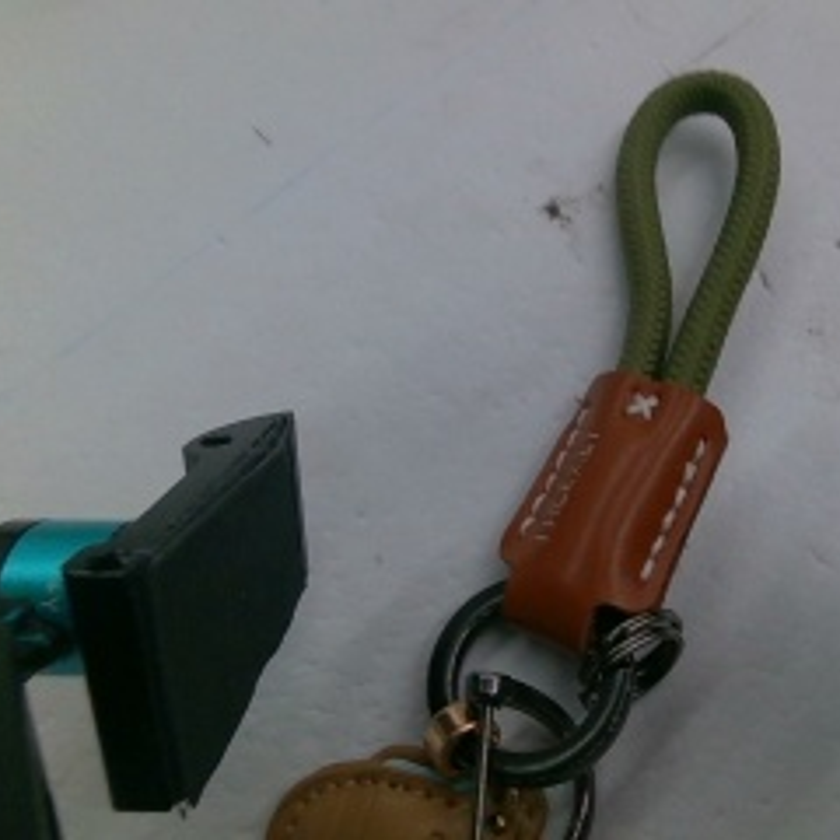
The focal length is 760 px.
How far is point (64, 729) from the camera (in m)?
0.095
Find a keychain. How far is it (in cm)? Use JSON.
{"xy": [603, 519], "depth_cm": 10.3}
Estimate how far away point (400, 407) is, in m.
0.124
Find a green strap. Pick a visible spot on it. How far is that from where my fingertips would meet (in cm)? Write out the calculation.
Where the fingertips would meet: at (583, 470), depth ≈ 11.4 cm
Green strap: at (715, 96), depth ≈ 13.9 cm
Ahead = object depth - fingertip depth = 13.9 - 11.4 = 2.5 cm
Right of the fingertips ≈ 2.7 cm
Down from the fingertips ≈ -6.7 cm
Distance = √(ahead² + right² + down²) = √(2.5² + 2.7² + (-6.7)²) = 7.6 cm
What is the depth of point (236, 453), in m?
0.084
